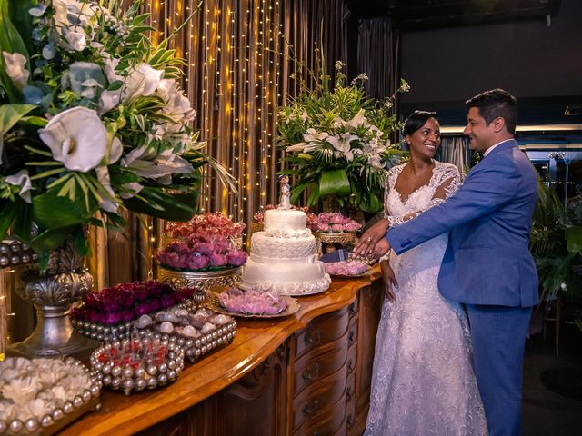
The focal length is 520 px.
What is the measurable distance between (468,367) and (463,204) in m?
0.98

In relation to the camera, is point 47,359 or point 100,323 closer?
point 47,359

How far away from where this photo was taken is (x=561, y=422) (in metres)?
3.69

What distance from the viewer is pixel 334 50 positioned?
532cm

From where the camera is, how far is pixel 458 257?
8.92 ft

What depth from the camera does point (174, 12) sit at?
9.27 feet

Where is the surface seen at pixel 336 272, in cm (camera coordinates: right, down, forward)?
(26, 30, 288)

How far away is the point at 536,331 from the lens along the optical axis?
6.00 meters

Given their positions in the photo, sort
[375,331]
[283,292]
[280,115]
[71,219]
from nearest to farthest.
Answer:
[71,219] → [283,292] → [375,331] → [280,115]

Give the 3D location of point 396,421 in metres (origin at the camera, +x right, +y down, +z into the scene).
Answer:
(0.60, 1.17, 2.95)

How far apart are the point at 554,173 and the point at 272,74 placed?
20.8 feet

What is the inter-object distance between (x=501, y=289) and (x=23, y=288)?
212cm

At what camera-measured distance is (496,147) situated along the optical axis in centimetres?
263

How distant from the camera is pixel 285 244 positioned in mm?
2318

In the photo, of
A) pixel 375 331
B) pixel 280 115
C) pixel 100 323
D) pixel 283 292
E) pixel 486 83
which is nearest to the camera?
pixel 100 323

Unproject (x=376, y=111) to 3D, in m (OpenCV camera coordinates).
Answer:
(0.64, -0.80, 3.86)

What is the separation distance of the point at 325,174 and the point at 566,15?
4513mm

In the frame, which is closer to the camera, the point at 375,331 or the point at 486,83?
the point at 375,331

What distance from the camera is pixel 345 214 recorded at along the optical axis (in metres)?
3.86

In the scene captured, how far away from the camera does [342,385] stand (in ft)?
8.52

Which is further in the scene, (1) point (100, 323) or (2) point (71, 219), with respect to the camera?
(1) point (100, 323)

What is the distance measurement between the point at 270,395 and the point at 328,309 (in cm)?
50

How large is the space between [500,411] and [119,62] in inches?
98.0
